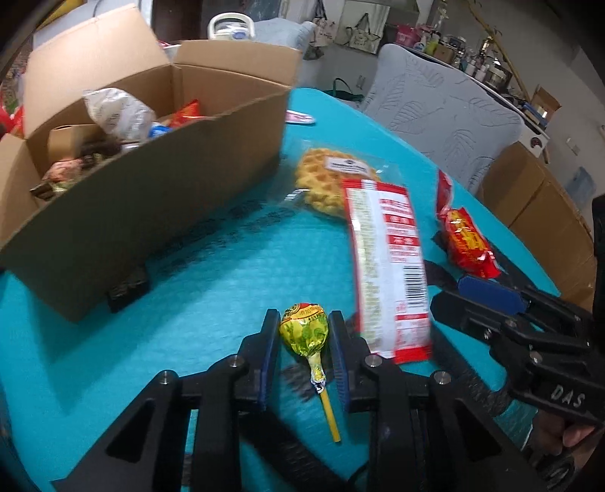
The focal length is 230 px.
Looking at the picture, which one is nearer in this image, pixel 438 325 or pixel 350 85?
pixel 438 325

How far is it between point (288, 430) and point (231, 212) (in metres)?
0.16

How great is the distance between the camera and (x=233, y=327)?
12.7 centimetres

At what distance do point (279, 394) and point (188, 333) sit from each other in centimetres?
6.3

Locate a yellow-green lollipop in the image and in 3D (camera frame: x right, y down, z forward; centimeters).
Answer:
(304, 330), at (0.2, 3.5, 10.6)

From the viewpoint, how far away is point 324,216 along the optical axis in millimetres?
189

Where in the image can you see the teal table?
[212,273]

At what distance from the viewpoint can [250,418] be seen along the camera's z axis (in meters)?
0.10

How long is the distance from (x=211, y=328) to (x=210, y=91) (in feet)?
0.83

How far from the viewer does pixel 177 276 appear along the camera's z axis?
0.14 m

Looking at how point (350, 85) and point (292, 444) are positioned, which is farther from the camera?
point (350, 85)

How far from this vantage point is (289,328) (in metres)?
0.11

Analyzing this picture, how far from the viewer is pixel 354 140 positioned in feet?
0.92

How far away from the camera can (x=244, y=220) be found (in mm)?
174

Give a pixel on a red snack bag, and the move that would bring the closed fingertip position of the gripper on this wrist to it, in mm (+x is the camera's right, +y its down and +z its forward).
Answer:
[465,238], offset (141, -49, 32)

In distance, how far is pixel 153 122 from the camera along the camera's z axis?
0.18 m

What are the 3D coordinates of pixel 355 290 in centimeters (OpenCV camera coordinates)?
(3.7, 2.3, 15.4)

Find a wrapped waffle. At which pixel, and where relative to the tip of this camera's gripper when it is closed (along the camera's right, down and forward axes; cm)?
(333, 178), offset (2.6, -9.7, 4.8)

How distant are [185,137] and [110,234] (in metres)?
0.07

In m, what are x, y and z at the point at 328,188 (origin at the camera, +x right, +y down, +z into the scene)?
(0.021, -0.052, 0.174)

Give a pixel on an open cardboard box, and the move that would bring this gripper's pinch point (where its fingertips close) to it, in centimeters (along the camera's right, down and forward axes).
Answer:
(151,182), offset (-8.2, -7.5, -2.7)

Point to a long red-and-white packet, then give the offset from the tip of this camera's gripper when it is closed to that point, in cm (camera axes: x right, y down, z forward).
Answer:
(386,261), offset (5.7, -3.1, 1.7)

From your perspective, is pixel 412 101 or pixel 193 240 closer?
pixel 193 240
